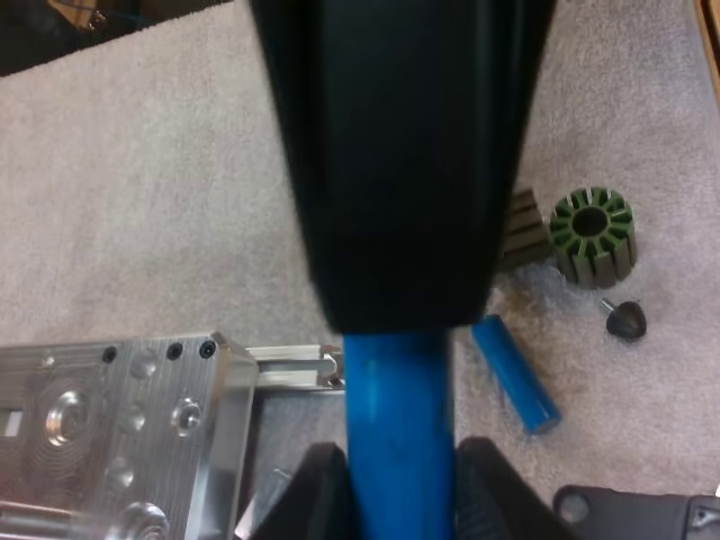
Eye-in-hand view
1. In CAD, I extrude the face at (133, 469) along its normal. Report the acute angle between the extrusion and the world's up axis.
2 deg.
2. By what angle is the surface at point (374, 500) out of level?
39 deg.
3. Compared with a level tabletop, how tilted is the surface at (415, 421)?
58 deg.
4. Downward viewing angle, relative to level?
56 deg.
